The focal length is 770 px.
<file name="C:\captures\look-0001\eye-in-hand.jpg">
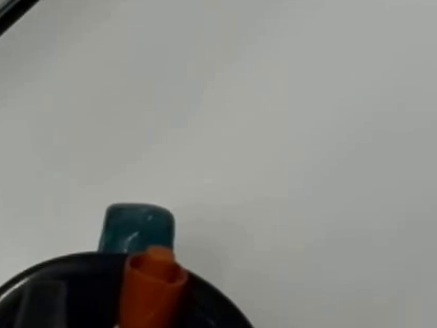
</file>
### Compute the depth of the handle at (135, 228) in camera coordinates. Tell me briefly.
Close to 25.9 cm.

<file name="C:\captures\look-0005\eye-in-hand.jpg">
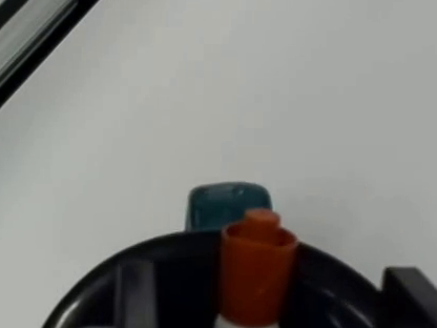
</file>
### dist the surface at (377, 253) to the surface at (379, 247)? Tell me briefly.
My estimate is 0.3 cm.

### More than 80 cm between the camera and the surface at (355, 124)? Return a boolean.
false

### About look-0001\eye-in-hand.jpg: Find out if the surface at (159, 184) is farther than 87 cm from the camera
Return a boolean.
false

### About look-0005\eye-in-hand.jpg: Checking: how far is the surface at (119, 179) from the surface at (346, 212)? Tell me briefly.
Straight line: 9.5 cm.

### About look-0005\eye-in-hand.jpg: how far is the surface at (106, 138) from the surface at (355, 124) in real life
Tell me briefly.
Just about 10.8 cm.

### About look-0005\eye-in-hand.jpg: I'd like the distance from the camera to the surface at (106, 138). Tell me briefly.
Estimated at 33.1 cm.

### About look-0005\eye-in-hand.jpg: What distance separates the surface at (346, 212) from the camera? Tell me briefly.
It's about 32.3 cm away.

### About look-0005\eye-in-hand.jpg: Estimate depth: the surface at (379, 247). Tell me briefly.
That's 31.6 cm.

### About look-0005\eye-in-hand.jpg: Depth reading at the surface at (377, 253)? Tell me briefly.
Approximately 31.4 cm.

